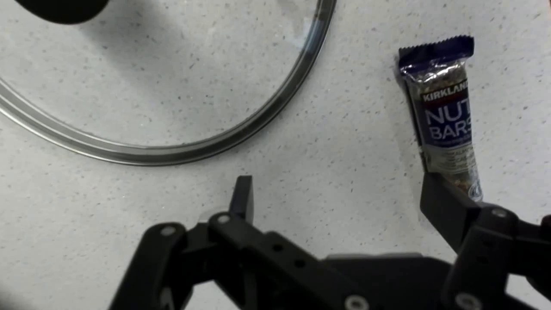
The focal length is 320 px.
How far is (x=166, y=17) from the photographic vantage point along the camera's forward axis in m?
0.220

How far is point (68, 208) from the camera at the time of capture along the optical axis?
0.986ft

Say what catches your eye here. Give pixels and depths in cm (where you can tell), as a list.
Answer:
- wrapped nut bar (445, 116): 23.2 cm
- glass lid (168, 156)

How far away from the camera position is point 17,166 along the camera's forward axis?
0.281 metres

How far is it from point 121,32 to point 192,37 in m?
0.051

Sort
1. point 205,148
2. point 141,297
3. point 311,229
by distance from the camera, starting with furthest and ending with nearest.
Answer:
1. point 311,229
2. point 205,148
3. point 141,297

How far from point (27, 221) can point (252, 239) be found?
1.049ft

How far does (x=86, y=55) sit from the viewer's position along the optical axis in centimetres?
23.4

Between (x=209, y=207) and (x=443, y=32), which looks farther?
(x=209, y=207)

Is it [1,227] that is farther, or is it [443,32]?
[1,227]

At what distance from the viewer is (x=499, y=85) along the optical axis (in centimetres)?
23.6

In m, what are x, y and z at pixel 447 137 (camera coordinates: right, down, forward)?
(0.128, -0.013, 0.239)

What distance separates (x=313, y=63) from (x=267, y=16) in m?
0.046

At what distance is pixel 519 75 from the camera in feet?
0.761

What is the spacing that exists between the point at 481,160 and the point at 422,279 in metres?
0.222

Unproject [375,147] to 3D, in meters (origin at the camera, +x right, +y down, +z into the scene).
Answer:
(0.081, -0.006, 0.260)

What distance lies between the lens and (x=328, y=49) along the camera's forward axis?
227 mm

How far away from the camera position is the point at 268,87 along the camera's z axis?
9.43 inches
